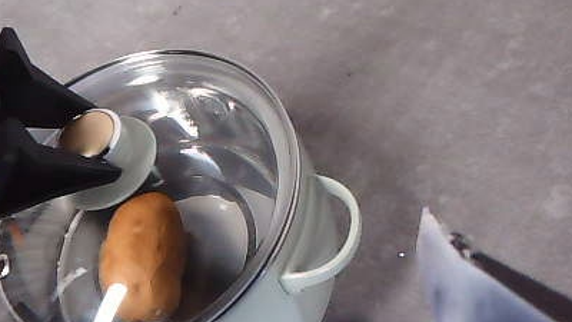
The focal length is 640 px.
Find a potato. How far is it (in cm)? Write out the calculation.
Location: (143, 249)
Edge pixels: (100, 253), (185, 262)
Size in pixels = sqrt((185 - 100)^2 + (262 - 253)^2) = 85 px
Real size ≈ 6.0 cm
Depth = focal length * real size / size in pixels = 640 * 6.0 / 85 = 45.2 cm
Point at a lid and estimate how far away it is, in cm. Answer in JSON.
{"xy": [226, 148], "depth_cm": 50.6}
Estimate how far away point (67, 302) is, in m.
0.496
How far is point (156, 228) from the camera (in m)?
0.443
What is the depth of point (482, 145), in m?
0.513
